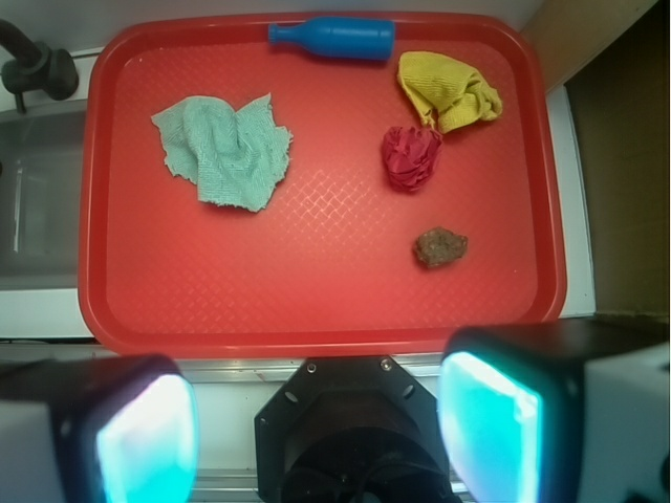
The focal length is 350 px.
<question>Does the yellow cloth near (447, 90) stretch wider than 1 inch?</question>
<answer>yes</answer>
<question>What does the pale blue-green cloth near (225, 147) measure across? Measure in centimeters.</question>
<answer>11.4 centimeters</answer>
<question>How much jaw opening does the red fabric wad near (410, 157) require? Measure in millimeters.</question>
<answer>48 millimeters</answer>
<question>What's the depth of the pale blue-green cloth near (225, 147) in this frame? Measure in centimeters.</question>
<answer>29.9 centimeters</answer>
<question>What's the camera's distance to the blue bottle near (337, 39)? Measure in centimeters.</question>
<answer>30.4 centimeters</answer>
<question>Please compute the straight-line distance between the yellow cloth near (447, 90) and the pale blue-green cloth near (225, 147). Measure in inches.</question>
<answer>7.7 inches</answer>
